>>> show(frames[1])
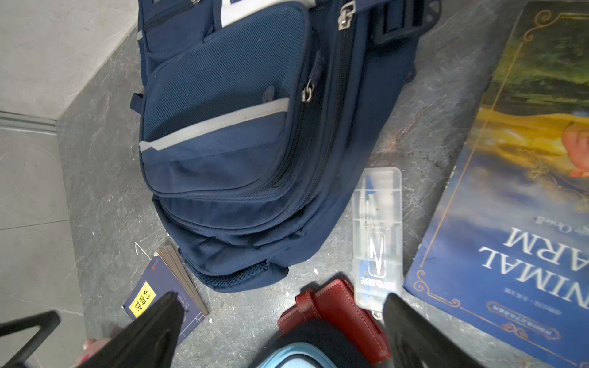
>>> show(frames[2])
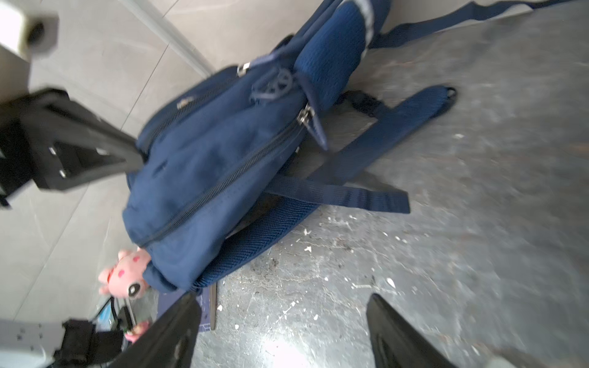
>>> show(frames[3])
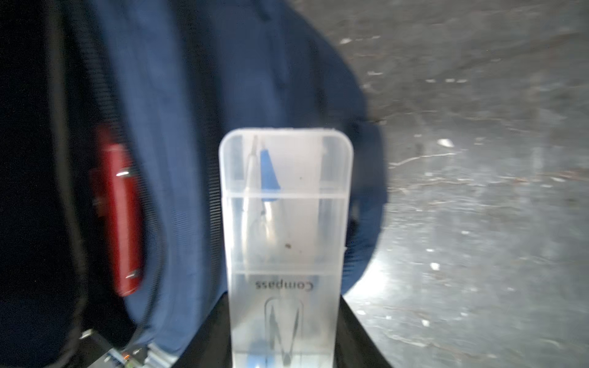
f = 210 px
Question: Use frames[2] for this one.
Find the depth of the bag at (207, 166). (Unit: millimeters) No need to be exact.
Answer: 189 millimetres

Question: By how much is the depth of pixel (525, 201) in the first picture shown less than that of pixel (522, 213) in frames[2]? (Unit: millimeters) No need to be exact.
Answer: 41 millimetres

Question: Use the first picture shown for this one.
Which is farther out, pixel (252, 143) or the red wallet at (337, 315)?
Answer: the red wallet at (337, 315)

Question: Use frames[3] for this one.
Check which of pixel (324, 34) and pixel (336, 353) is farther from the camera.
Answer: pixel (324, 34)

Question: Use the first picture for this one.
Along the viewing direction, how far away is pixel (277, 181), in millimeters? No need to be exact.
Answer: 160 millimetres

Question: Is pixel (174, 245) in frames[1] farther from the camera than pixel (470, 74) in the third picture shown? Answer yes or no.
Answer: yes

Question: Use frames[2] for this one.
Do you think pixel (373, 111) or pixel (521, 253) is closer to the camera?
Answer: pixel (521, 253)

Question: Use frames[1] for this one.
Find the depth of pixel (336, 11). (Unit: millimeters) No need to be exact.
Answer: 163 millimetres

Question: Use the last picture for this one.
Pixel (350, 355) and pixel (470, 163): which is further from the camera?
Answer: pixel (470, 163)

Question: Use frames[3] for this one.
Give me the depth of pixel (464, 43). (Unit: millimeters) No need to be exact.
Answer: 161 millimetres

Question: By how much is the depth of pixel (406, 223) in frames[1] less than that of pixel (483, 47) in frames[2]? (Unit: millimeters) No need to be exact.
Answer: 66 millimetres

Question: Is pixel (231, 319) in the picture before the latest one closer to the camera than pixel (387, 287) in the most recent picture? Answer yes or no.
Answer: no

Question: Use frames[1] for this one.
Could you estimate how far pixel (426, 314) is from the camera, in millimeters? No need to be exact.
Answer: 195 millimetres

